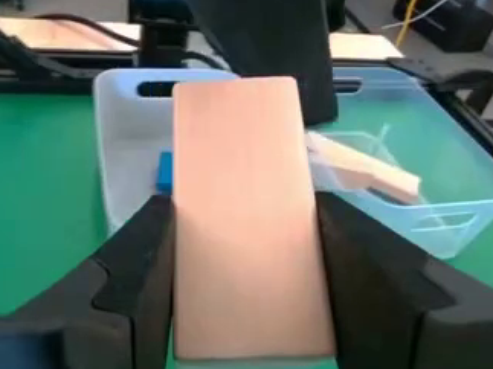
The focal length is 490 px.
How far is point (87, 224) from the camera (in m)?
0.404
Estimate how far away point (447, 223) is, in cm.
39.2
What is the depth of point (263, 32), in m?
0.143
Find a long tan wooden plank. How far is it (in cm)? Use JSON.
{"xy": [252, 313], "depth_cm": 8.9}
